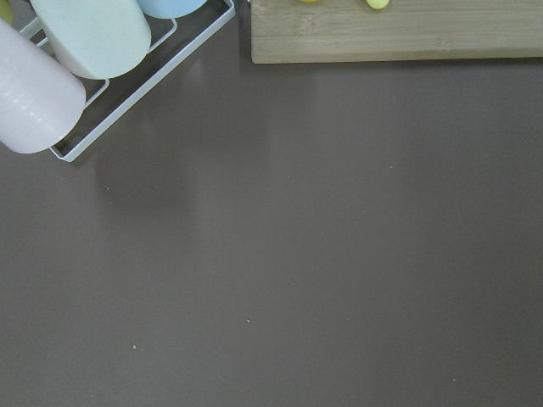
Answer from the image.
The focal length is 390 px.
**Question:** Find the distance between the cup rack near (151, 83) and the surface at (121, 117). In millimeters, please.
**Answer:** Approx. 45 mm

**Question:** Find the depth of the surface at (214, 30). In millimeters, please.
**Answer:** Approx. 396 mm

**Question:** I want to know how far the cup rack near (151, 83) is from the camera. In millimeters, please.
**Answer:** Approx. 390 mm

**Question:** What's the distance from my viewpoint to the surface at (121, 117) in millimeters?
**Answer:** Approx. 392 mm

